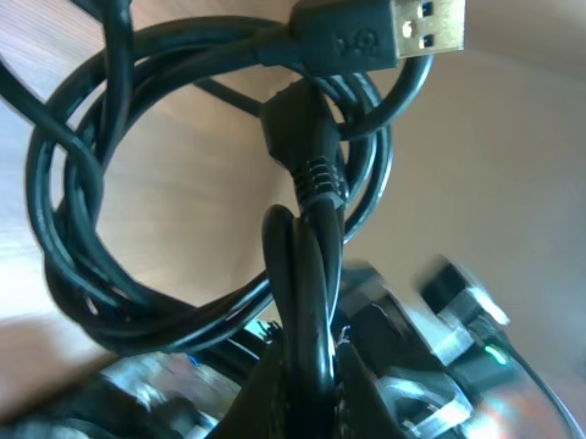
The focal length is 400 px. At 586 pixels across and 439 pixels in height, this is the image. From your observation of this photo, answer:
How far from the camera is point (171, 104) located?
1.543 ft

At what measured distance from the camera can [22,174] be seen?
1.079 feet

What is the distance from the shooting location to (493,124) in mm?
861

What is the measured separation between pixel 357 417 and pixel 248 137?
2.192 ft

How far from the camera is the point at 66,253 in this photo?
12.7 cm

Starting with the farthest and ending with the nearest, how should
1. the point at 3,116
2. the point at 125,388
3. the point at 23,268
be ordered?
the point at 125,388, the point at 23,268, the point at 3,116

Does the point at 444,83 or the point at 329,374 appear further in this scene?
the point at 444,83

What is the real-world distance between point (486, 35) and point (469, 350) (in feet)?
2.330

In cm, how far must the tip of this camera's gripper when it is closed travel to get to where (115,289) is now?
7.5

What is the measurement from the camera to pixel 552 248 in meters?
0.836

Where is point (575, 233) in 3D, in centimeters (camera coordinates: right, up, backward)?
(61.3, -3.1, -82.3)

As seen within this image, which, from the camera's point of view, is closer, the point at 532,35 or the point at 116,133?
the point at 116,133

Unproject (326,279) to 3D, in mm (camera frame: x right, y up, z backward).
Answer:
(8, -14, -93)

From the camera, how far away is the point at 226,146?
25.21 inches

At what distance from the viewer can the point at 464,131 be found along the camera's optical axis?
877mm

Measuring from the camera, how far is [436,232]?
2.944ft

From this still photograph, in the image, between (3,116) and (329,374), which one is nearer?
(329,374)

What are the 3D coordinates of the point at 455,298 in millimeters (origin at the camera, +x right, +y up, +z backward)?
(133, -64, -316)

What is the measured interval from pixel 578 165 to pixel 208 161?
77.4cm

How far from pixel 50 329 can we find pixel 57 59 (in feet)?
0.918

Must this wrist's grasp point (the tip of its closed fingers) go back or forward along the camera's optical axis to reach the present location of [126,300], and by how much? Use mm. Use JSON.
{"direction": "forward", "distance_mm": 41}

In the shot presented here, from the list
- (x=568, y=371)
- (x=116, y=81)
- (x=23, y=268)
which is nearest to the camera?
(x=116, y=81)

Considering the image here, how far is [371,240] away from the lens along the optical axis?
3.069 ft

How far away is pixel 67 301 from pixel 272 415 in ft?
0.327

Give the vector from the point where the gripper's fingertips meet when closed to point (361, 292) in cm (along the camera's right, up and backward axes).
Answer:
(5.8, -3.0, -25.3)

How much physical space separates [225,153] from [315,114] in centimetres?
53.2

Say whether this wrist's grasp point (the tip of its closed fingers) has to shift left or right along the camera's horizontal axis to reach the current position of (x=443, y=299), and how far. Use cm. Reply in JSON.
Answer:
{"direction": "right", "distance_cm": 12.2}
